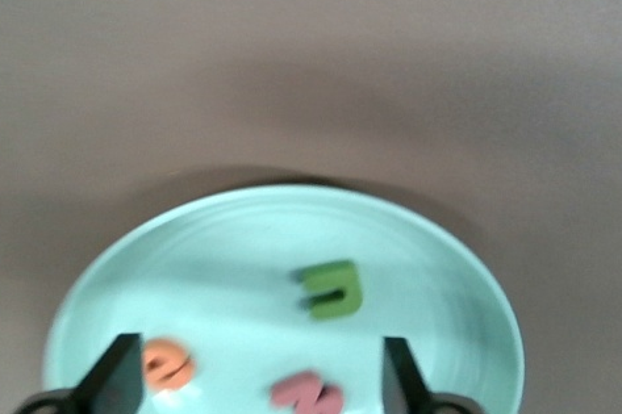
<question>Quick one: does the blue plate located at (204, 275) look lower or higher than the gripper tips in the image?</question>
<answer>higher</answer>
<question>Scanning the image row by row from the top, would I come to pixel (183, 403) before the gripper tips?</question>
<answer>no</answer>
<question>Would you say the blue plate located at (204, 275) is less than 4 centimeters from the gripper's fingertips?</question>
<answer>no</answer>
